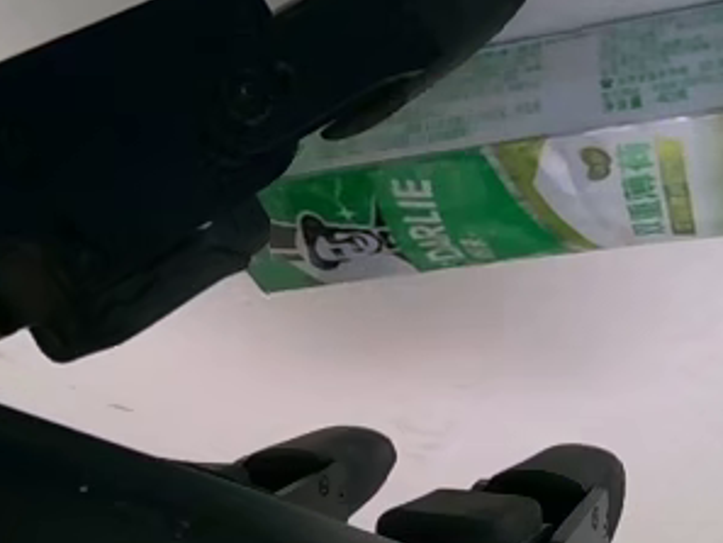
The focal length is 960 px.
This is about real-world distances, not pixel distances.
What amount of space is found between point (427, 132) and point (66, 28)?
0.077 metres

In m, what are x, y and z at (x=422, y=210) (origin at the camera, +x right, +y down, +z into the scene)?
(0.012, -0.012, 0.186)

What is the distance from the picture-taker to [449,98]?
180mm

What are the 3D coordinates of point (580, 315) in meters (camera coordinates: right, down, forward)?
(0.060, 0.012, 0.263)

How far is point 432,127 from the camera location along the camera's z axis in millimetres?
177

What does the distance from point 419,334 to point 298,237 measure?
3.64 inches

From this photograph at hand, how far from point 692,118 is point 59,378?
0.251 meters

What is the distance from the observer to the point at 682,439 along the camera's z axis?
31.9 cm

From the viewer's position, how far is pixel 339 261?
0.659 ft

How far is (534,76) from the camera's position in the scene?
0.176 metres

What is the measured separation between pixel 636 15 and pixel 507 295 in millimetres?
98

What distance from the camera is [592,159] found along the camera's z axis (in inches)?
6.71

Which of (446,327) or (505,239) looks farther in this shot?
(446,327)

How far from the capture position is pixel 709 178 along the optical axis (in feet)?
0.562

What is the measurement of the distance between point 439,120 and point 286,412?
182 mm

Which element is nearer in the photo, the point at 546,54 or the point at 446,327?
the point at 546,54

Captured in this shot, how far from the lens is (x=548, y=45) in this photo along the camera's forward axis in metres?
0.179

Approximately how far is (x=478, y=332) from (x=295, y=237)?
9.5cm

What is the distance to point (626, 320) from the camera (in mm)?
262

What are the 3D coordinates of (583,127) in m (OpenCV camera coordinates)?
(0.038, -0.025, 0.167)
